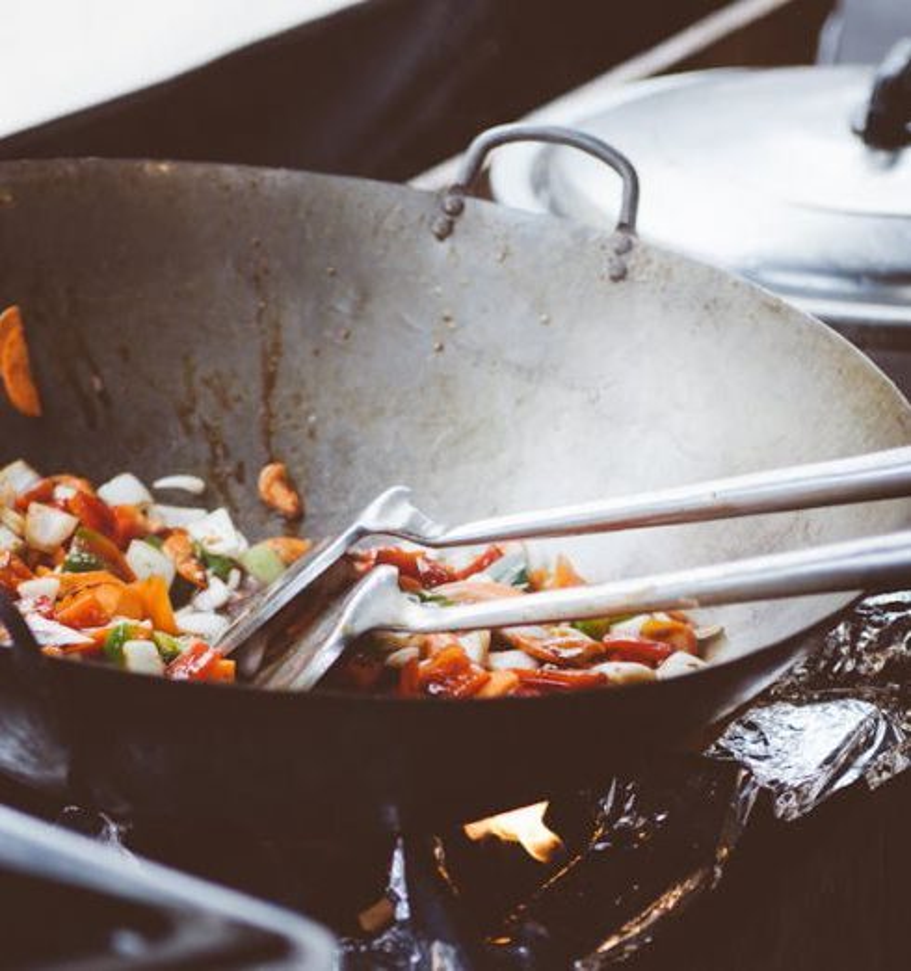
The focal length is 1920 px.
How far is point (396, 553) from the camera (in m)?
1.073
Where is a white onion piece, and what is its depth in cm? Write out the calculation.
Location: (52, 633)
Edges: (26, 622), (90, 642)
Span in pixels = √((90 - 26)² + (642 - 622)²) = 67 px
Actual span ≈ 3.3 cm
Depth = focal length · actual span / span in pixels = 1920 · 3.3 / 67 = 94.6 cm
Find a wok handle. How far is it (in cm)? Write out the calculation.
Location: (549, 138)
Edges: (458, 172), (631, 166)
Span in pixels = √((631 - 458)² + (172 - 166)²) = 173 px
Actual span ≈ 9.6 cm
Depth = focal length · actual span / span in pixels = 1920 · 9.6 / 173 = 106.5 cm
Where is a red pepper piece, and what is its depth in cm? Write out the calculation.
Location: (560, 679)
Edges: (519, 679), (607, 681)
Span in pixels = √((607 - 519)² + (681 - 679)²) = 88 px
Actual span ≈ 4.4 cm
Depth = focal length · actual span / span in pixels = 1920 · 4.4 / 88 = 96.0 cm
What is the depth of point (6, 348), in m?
1.106
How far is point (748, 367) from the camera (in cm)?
104.5
